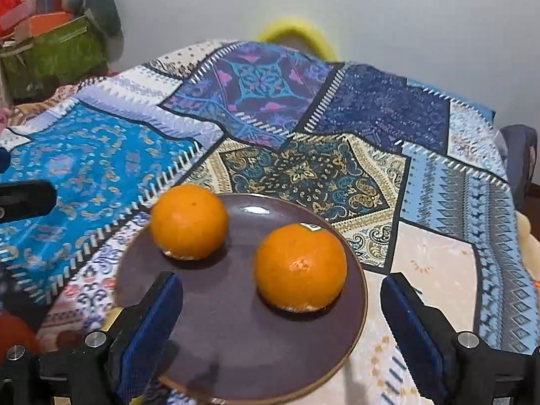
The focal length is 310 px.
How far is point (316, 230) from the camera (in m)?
0.215
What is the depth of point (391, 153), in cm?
37.2
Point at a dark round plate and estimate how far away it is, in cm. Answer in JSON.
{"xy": [235, 351], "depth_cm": 19.0}
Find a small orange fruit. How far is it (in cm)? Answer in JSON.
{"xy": [188, 223], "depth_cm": 22.2}
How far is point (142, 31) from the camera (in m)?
1.231
